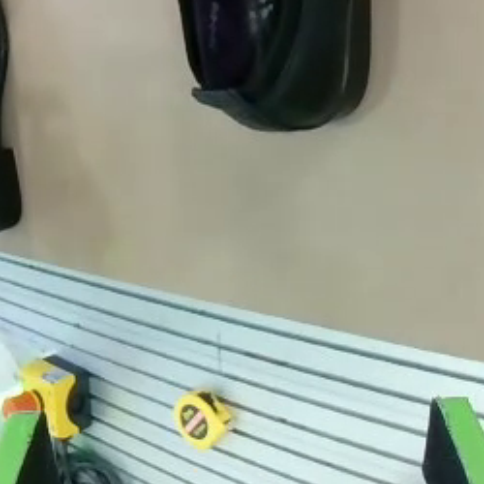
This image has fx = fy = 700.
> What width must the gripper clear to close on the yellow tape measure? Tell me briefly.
Something like 6.2 centimeters.
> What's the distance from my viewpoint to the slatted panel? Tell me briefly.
Depth: 57.7 centimeters.
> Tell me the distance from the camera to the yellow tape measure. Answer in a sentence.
Its depth is about 70.0 centimeters.
